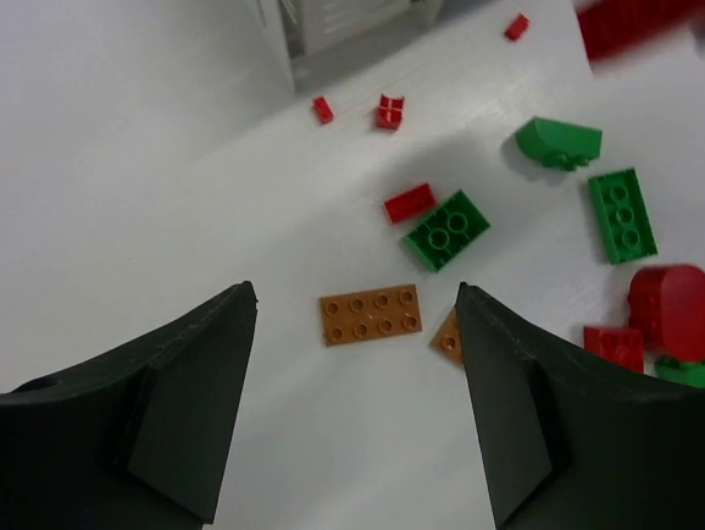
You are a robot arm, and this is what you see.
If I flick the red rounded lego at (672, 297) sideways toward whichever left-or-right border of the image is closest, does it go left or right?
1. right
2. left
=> 1
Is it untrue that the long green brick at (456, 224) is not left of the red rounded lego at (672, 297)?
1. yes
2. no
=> 1
